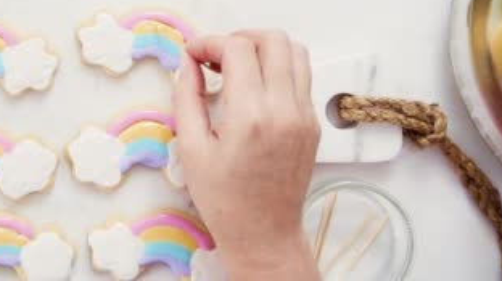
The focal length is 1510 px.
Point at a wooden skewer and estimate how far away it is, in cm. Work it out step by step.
Position in the image: (324, 225)
Opposite edges: (317, 265), (333, 191)
Apparent size = √((333 - 317)² + (265 - 191)²) = 76 px
Physical size ≈ 4.4 cm
Distance = focal length × physical size / apparent size = 1510 × 4.4 / 76 = 87.4 cm
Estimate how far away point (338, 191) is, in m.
0.875
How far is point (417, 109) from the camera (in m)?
0.868
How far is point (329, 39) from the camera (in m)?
0.890
